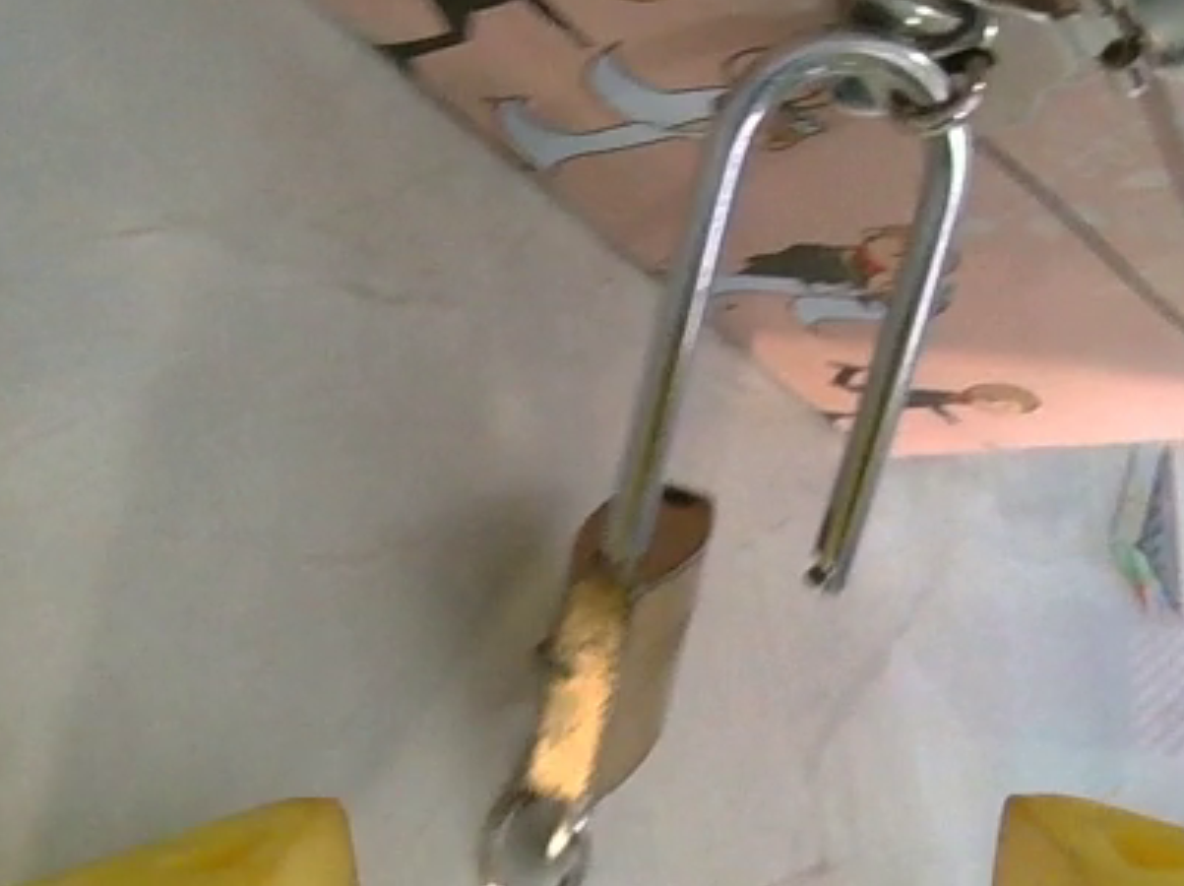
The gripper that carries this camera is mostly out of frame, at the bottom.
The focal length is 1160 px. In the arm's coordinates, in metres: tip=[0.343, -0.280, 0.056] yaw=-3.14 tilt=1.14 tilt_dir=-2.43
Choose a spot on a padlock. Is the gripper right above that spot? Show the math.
Padlock: pixel (609, 657)
Spot straight below the gripper: (347, 826)
Offset right in the picture ≈ 0.014 m
Offset up in the picture ≈ 0.016 m
Picture right, in the arm's axes = (cos(yaw), sin(yaw)) = (cos(-3.14), sin(-3.14)) = (-1.000, -0.002)
Picture up, in the arm's axes = (-sin(yaw), cos(yaw)) = (0.002, -1.000)
Move = offset right * picture right + offset up * picture up = 0.014 * (-1.000, -0.002) + 0.016 * (0.002, -1.000) = (-0.014, -0.016) m
Target = tip + move = (0.343, -0.280) + (-0.014, -0.016) = (0.329, -0.296) m
Distance to move = sqrt((-0.014)^2 + (-0.016)^2) = 0.021 m
Lined up (within 0.02 m)? 0.021 >= 0.02, so no
